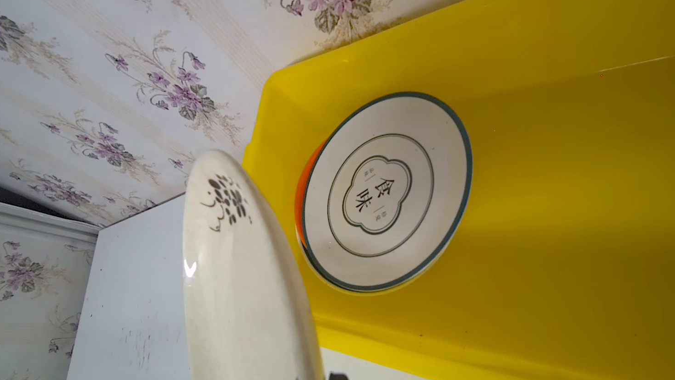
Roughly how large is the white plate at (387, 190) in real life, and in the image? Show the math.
Real size ≈ 17.8 cm
Edges: (353, 290), (420, 93)
Size in pixels = √((420 − 353)² + (290 − 93)²) = 208 px
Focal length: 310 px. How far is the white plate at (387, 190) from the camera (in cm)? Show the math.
Depth = focal length × real size / size in pixels = 310 × 17.8 / 208 = 26.5 cm
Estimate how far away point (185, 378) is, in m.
0.43
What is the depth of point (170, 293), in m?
0.50
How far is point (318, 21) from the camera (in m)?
0.32
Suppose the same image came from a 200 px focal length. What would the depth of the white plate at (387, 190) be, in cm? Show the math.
Depth = focal length × real size / size in pixels = 200 × 17.8 / 208 = 17.1 cm
